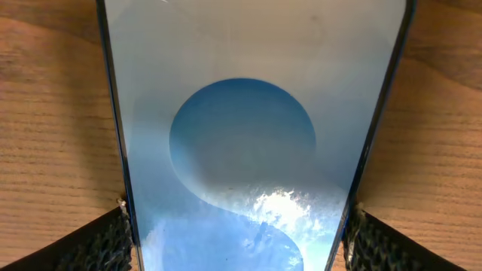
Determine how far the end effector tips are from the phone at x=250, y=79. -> Around 0.057 m.
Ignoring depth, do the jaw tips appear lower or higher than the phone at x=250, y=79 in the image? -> Lower.
